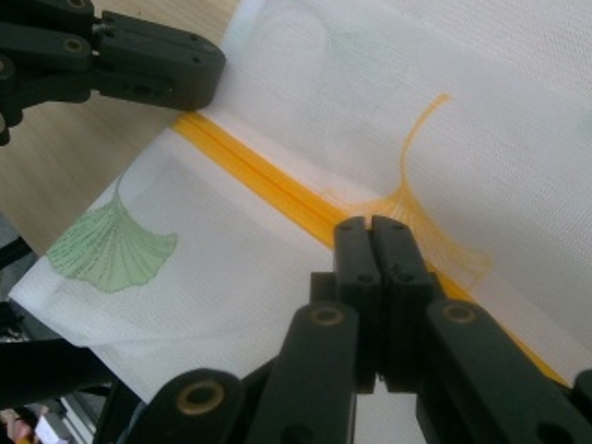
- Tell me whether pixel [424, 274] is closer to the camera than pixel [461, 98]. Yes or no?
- Yes
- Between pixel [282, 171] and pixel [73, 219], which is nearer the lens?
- Pixel [282, 171]
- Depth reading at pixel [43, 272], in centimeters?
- Approx. 14 cm
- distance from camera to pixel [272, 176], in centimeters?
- Approx. 15 cm
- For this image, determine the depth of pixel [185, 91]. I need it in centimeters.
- Approx. 15 cm
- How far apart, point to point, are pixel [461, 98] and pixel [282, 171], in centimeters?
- Approx. 6 cm
